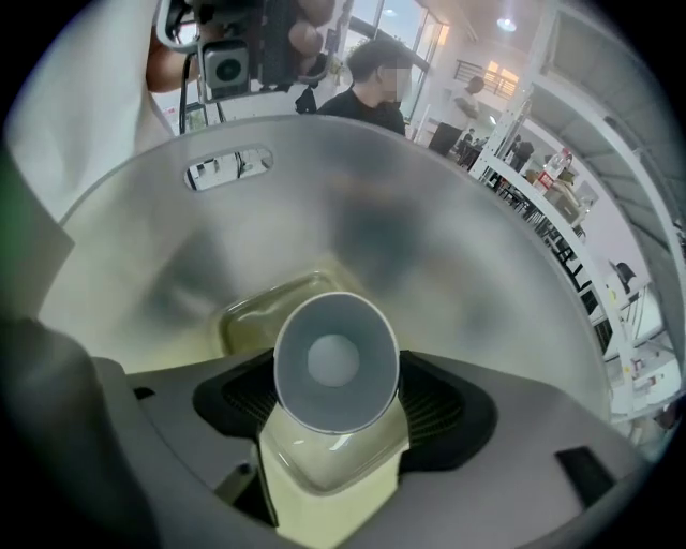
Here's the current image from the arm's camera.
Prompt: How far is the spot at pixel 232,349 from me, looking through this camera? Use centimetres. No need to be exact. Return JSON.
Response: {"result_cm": 22}

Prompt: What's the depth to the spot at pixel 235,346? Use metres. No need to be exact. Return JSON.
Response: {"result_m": 0.22}

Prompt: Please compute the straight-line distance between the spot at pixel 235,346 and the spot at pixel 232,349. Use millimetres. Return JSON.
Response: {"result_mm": 6}

